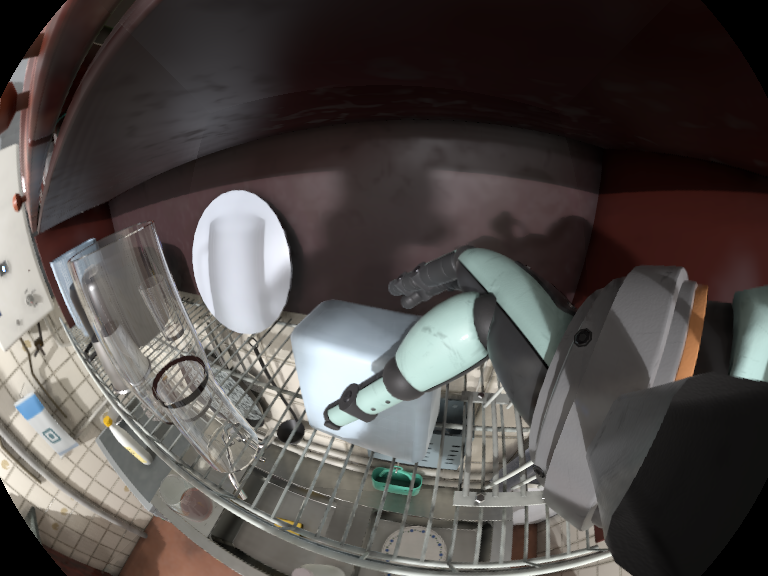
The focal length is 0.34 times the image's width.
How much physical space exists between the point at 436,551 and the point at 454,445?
591 mm

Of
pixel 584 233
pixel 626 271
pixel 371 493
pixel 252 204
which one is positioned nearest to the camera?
pixel 626 271

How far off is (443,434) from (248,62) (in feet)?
1.025

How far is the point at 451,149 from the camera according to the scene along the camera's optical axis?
0.247 meters

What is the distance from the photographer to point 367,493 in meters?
0.628

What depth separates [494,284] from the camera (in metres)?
0.078

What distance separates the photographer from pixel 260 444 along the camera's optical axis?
2.171ft

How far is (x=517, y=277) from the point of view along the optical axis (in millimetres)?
74

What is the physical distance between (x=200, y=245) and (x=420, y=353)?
1.438ft

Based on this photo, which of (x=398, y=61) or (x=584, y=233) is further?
(x=584, y=233)

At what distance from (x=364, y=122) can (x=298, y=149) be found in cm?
9.3

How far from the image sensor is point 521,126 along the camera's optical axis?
20.9 centimetres

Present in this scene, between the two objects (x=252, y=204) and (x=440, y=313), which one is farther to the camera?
(x=252, y=204)

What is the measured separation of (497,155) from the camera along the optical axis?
0.237 metres

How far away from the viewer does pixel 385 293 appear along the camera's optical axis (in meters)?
0.354

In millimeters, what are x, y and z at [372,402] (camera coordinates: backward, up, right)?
(-96, -46, -5)

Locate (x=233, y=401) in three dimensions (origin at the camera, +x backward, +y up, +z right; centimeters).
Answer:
(-67.4, -36.3, -48.2)

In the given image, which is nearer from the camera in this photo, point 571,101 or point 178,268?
point 571,101

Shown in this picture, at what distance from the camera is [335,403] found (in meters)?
0.111

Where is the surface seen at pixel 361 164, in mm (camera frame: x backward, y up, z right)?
(-278, 144, -26)

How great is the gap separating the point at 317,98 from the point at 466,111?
0.417ft

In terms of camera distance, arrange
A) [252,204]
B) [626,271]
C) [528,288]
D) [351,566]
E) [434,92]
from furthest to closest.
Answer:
[351,566] → [252,204] → [626,271] → [434,92] → [528,288]

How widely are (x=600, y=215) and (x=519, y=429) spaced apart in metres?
0.259
